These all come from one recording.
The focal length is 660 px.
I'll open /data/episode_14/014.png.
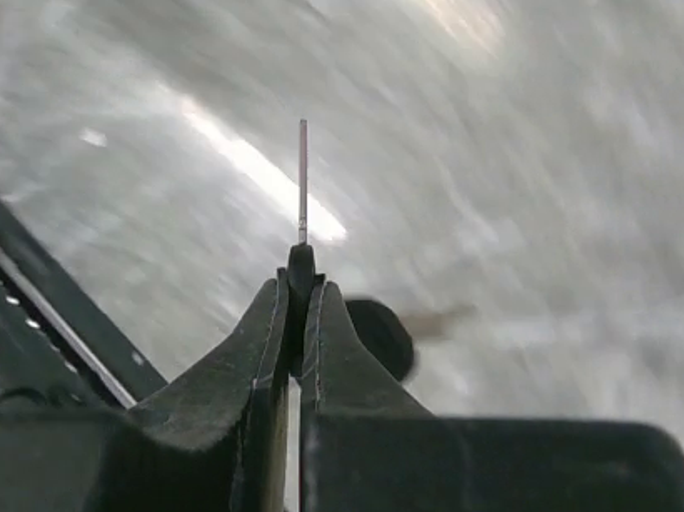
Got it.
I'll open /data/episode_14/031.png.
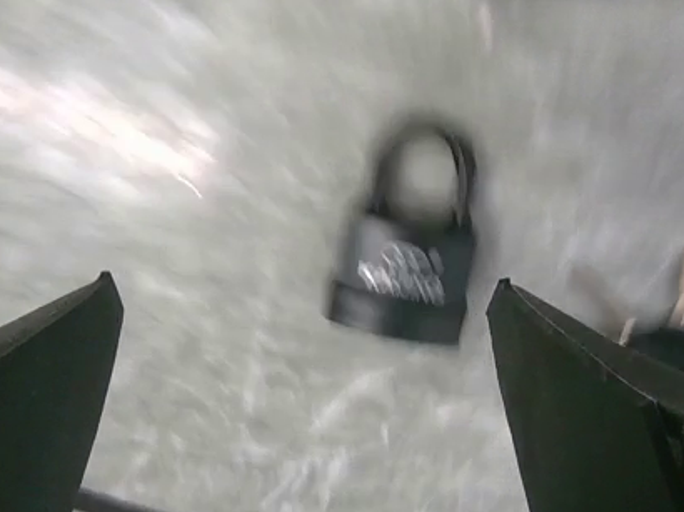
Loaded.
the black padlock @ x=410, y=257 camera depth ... 256 mm
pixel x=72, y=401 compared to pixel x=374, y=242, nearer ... Pixel x=72, y=401
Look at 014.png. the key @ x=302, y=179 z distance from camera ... 323 mm
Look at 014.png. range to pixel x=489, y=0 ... 286 mm
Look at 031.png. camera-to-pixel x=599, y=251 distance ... 275 mm
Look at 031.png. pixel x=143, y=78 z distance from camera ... 265 mm
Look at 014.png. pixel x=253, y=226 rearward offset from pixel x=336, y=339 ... 228 mm
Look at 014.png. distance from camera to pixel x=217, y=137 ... 337 mm
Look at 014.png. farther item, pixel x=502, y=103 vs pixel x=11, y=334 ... Pixel x=11, y=334
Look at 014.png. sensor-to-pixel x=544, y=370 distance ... 291 mm
